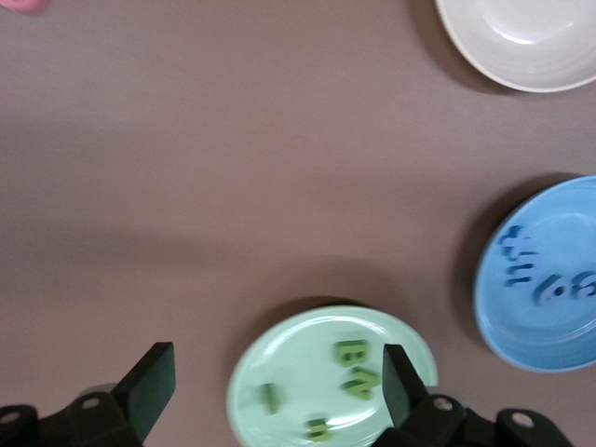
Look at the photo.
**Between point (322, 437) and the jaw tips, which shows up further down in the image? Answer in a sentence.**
Point (322, 437) is further down in the image.

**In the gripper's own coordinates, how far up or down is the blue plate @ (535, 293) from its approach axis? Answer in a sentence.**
The gripper's vertical error to the blue plate @ (535, 293), expressed in its own frame, is 21 mm down.

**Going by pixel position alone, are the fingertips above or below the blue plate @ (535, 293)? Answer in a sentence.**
In the photo, the fingertips are below the blue plate @ (535, 293).

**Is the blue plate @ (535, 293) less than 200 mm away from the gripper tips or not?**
no

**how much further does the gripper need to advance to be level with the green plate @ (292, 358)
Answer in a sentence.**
The forward offset of the green plate @ (292, 358) from the gripper's fingertips along the tool axis is 182 mm.

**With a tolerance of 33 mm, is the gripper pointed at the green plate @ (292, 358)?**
no

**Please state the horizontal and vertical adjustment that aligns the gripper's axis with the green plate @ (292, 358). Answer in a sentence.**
The in-plane displacement from the gripper axis to the green plate @ (292, 358) amounts to 2 mm to the right and 82 mm down.

